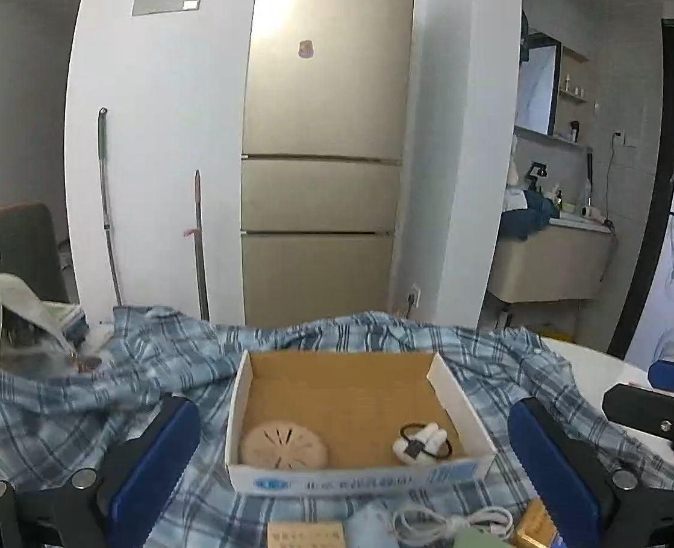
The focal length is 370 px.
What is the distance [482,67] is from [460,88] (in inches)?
5.06

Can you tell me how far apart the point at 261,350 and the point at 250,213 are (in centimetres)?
77.6

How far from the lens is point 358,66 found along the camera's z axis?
41.74 inches

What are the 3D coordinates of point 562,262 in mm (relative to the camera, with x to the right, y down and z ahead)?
(1087, -67, 1552)

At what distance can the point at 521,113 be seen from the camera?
6.080 ft

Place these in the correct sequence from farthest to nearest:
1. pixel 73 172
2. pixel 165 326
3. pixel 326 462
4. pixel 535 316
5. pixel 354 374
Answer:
pixel 535 316
pixel 73 172
pixel 165 326
pixel 354 374
pixel 326 462

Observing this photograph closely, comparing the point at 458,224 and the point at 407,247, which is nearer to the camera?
the point at 458,224

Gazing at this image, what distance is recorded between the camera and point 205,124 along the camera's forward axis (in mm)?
1485

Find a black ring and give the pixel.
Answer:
(420, 444)

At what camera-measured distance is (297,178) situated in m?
1.161

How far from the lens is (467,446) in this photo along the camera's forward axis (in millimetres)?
341

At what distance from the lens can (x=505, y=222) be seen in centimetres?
147.2

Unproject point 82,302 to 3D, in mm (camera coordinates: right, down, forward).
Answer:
(-1353, 134, 1626)

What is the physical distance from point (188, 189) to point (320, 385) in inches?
55.52

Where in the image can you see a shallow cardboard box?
(356, 474)

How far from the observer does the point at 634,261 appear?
1.596 metres

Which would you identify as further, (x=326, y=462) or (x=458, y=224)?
(x=458, y=224)

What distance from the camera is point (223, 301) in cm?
178.7

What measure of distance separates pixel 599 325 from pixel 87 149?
299.6 centimetres

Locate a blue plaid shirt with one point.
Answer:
[24, 428]
